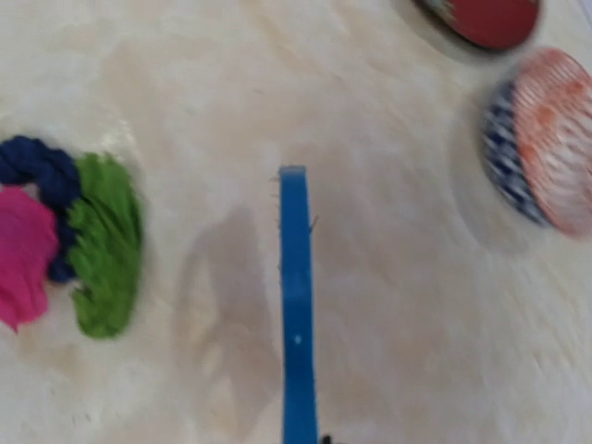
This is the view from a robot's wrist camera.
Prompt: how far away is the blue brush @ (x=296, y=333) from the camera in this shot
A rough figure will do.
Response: Approx. 12 centimeters.

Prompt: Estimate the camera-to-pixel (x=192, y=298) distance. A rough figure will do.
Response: Approx. 21 centimeters.

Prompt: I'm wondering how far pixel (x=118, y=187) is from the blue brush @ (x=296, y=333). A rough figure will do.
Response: Approx. 11 centimeters.

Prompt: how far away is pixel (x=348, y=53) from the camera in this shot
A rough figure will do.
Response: Approx. 26 centimeters.

